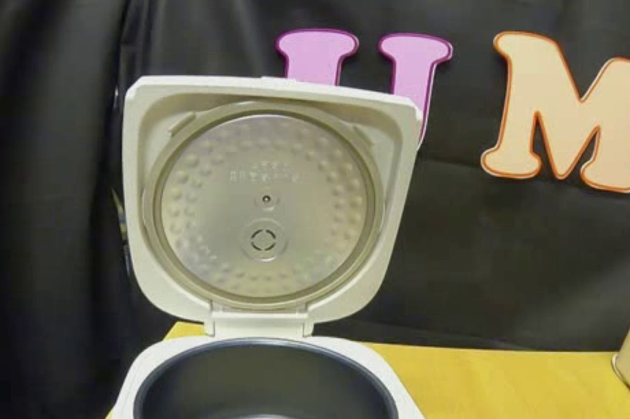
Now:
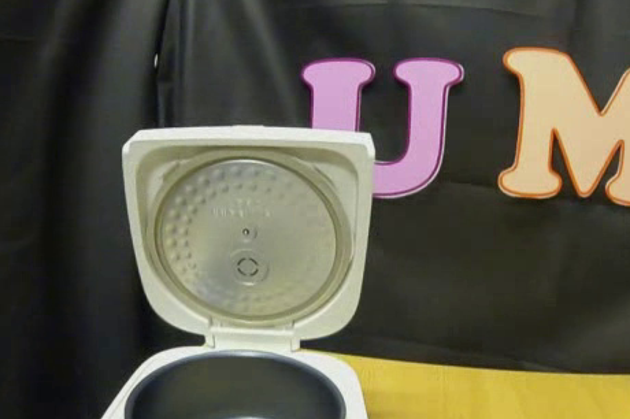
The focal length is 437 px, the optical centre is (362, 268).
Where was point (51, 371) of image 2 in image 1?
[0, 371]
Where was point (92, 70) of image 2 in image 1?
[55, 26]
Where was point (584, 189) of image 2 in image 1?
[561, 171]
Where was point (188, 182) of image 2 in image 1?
[203, 138]
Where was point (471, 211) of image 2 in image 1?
[449, 189]
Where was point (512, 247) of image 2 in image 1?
[489, 225]
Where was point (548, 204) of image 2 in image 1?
[526, 185]
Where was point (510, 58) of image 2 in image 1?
[500, 40]
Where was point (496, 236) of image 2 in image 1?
[473, 214]
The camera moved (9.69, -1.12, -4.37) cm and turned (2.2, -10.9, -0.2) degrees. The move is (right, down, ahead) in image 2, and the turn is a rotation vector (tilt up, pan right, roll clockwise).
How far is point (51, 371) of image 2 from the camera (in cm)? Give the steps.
Same point in image 1: (0, 371)
Lens distortion: too large to triangulate
Depth ≈ 62.1 cm
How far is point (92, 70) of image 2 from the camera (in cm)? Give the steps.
Same point in image 1: (55, 26)
Lens distortion: too large to triangulate
Depth ≈ 59.1 cm
